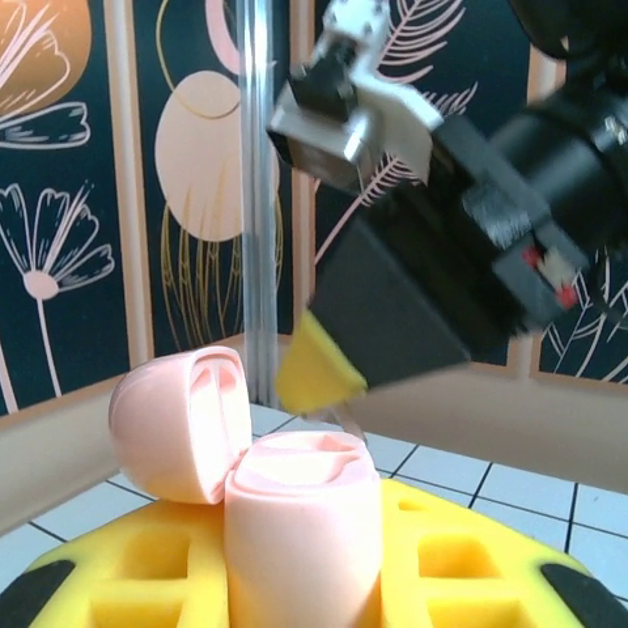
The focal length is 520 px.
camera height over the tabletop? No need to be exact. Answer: It's 336 mm up.
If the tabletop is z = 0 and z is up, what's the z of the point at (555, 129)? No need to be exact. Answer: Its height is 358 mm.
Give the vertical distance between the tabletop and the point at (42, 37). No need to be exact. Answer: Its height is 507 mm.
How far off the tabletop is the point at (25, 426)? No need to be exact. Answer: It's 90 mm up.
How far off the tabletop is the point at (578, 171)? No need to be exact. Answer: It's 344 mm up.
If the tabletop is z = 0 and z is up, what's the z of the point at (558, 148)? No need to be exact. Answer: It's 352 mm up.
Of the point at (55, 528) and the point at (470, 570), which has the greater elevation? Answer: The point at (470, 570) is higher.
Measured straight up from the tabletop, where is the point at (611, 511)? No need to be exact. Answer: It's 0 mm up.
